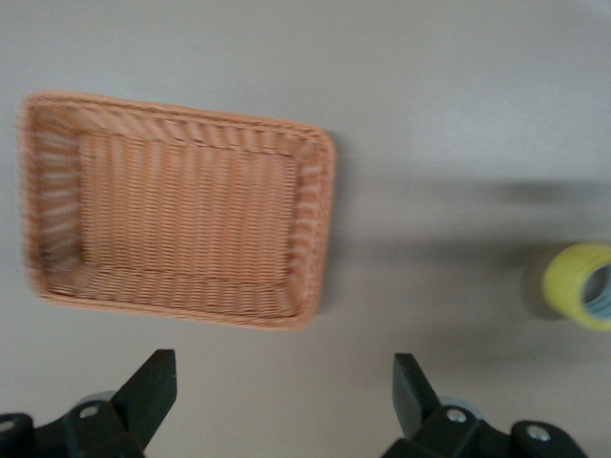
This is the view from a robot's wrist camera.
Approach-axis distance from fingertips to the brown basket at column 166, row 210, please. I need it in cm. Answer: 31.8 cm
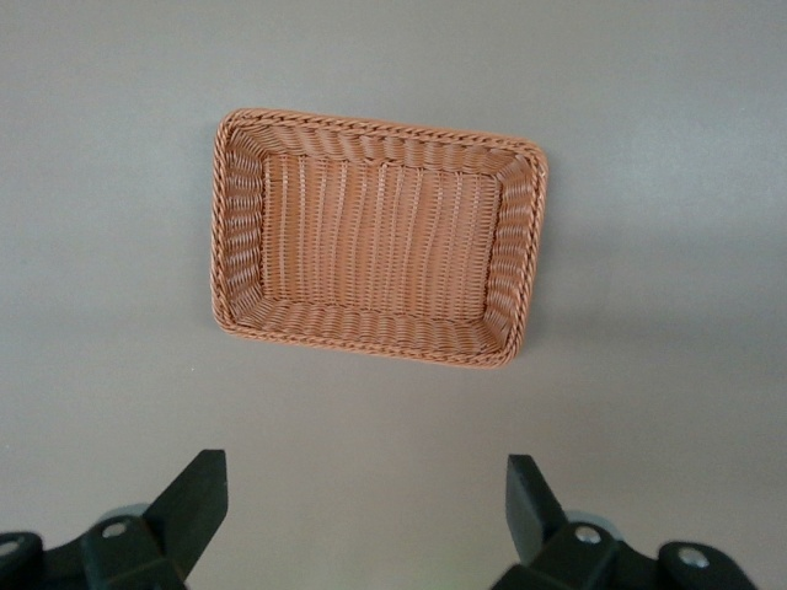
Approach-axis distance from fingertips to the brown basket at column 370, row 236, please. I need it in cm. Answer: 40.6 cm
